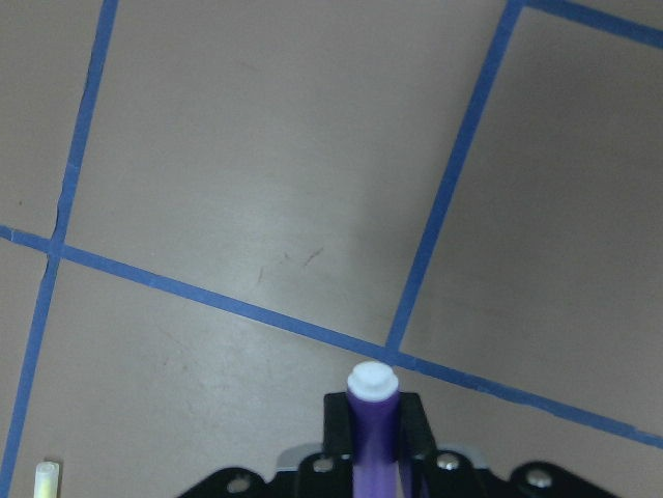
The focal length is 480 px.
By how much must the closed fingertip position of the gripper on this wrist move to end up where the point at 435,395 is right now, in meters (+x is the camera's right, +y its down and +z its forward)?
(0.058, 0.043, 0.172)

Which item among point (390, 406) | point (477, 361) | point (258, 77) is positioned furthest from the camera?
point (477, 361)

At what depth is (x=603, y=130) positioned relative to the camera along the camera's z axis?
0.30 meters

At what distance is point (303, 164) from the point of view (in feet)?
1.03

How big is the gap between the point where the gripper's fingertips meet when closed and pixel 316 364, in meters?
0.18

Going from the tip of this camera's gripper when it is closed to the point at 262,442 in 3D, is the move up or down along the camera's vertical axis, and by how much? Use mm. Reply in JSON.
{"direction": "down", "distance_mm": 80}

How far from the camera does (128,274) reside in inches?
13.05

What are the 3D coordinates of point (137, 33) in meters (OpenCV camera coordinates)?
(-0.126, -0.139, 0.306)

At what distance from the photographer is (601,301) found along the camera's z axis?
315 mm

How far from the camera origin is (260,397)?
34.0cm

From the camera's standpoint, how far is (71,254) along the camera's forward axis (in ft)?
1.09

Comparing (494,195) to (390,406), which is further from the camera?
(494,195)

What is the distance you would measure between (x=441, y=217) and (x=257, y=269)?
12.7cm

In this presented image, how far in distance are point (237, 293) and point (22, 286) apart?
0.15 metres

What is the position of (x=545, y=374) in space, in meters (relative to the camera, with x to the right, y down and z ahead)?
(0.143, 0.083, 0.325)

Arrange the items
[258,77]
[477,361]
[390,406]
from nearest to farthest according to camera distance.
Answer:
1. [390,406]
2. [258,77]
3. [477,361]

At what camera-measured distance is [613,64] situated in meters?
0.29

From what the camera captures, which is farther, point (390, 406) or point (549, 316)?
point (549, 316)

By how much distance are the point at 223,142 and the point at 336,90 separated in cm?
8.0

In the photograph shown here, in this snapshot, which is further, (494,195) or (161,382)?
(161,382)

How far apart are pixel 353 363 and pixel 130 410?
166 millimetres

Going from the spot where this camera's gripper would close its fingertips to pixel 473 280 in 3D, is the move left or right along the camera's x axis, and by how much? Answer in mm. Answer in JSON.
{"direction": "right", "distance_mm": 80}

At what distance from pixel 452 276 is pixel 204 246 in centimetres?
16.7

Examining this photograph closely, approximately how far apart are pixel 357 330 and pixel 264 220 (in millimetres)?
98

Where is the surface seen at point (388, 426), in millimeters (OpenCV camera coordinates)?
(16, 50, 137)

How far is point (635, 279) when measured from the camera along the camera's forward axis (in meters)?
0.31

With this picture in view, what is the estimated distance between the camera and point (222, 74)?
1.007 feet
